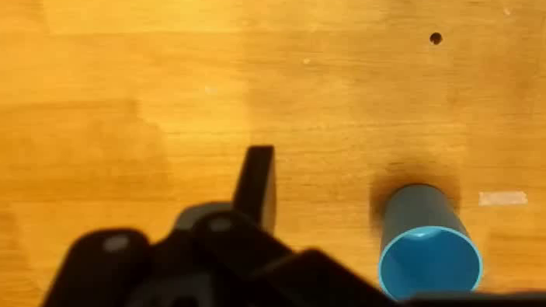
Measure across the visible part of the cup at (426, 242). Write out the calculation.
True size ≈ 7.3 cm
Opposite edges: (380, 242), (472, 242)
Apparent size = 472 − 380 = 92 px
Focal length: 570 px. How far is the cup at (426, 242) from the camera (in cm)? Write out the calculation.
Depth = focal length × true size / apparent size = 570 × 7.3 / 92 = 45.2 cm
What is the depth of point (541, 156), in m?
0.477
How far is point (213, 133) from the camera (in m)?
0.485
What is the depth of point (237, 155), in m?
0.491
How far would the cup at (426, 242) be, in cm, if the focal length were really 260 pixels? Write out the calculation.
Depth = focal length × true size / apparent size = 260 × 7.3 / 92 = 20.6 cm
